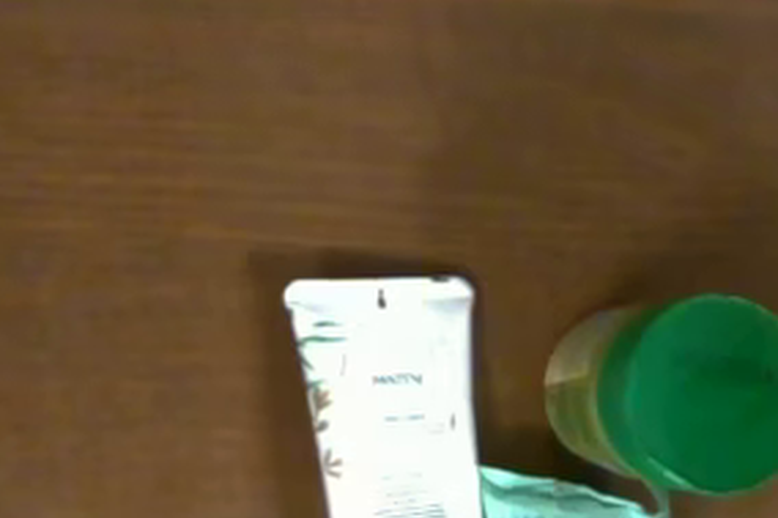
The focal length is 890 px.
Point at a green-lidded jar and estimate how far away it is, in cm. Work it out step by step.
Position in the image: (675, 379)
Edges: (679, 302), (679, 489)
Span in pixels = 489 - 302 = 187 px
Physical span ~ 6.1 cm
Distance from the camera = focal length * physical span / span in pixels = 890 * 6.1 / 187 = 29.0 cm
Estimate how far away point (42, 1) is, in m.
0.346
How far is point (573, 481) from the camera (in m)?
0.372
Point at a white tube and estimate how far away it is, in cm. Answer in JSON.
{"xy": [382, 327], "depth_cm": 33.9}
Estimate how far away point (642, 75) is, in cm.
37.9
